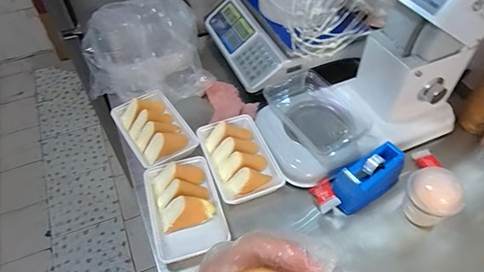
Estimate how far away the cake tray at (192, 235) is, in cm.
68.1
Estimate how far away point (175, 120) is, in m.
0.780
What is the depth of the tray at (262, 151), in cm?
74.8
